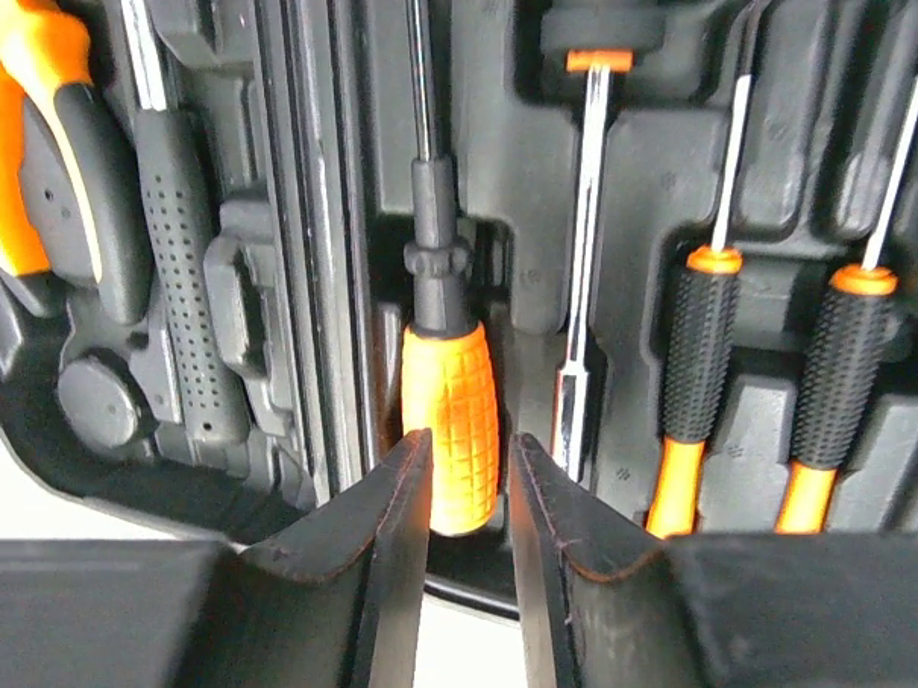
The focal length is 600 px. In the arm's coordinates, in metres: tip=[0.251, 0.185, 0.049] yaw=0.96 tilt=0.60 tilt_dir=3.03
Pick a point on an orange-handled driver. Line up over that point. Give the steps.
Orange-handled driver: at (448, 389)
Spot straight below the gripper: (475, 432)
Error right in the picture ≈ -0.006 m
Error up in the picture ≈ 0.013 m
Picture right, in the arm's axes = (cos(yaw), sin(yaw)) = (cos(0.96), sin(0.96)) = (0.574, 0.819)
Picture up, in the arm's axes = (-sin(yaw), cos(yaw)) = (-0.819, 0.574)
Move = error right * picture right + error up * picture up = -0.006 * (0.574, 0.819) + 0.013 * (-0.819, 0.574) = (-0.014, 0.003) m
Target = tip + move = (0.251, 0.185) + (-0.014, 0.003) = (0.237, 0.188) m
Distance to move = sqrt((-0.014)^2 + 0.003^2) = 0.014 m
Lined up to begin with (within 0.02 m)? 0.014 < 0.02, so yes
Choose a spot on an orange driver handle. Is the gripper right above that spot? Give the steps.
Orange driver handle: at (451, 426)
Spot straight below the gripper: (475, 432)
Error right in the picture ≈ -0.006 m
Error up in the picture ≈ 0.002 m
Picture right, in the arm's axes = (cos(yaw), sin(yaw)) = (cos(0.96), sin(0.96)) = (0.574, 0.819)
Picture up, in the arm's axes = (-sin(yaw), cos(yaw)) = (-0.819, 0.574)
Move = error right * picture right + error up * picture up = -0.006 * (0.574, 0.819) + 0.002 * (-0.819, 0.574) = (-0.005, -0.004) m
Target = tip + move = (0.251, 0.185) + (-0.005, -0.004) = (0.246, 0.181) m
Distance to move = sqrt((-0.005)^2 + (-0.004)^2) = 0.006 m
Lined up (within 0.02 m)? 0.006 < 0.02, so yes
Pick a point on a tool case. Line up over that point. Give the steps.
Tool case: at (638, 167)
Spot straight below the gripper: (475, 432)
Error right in the picture ≈ 0.035 m
Error up in the picture ≈ 0.066 m
Picture right, in the arm's axes = (cos(yaw), sin(yaw)) = (cos(0.96), sin(0.96)) = (0.574, 0.819)
Picture up, in the arm's axes = (-sin(yaw), cos(yaw)) = (-0.819, 0.574)
Move = error right * picture right + error up * picture up = 0.035 * (0.574, 0.819) + 0.066 * (-0.819, 0.574) = (-0.034, 0.067) m
Target = tip + move = (0.251, 0.185) + (-0.034, 0.067) = (0.217, 0.252) m
Distance to move = sqrt((-0.034)^2 + 0.067^2) = 0.075 m
Lined up to begin with (within 0.02 m)? 0.075 >= 0.02, so no
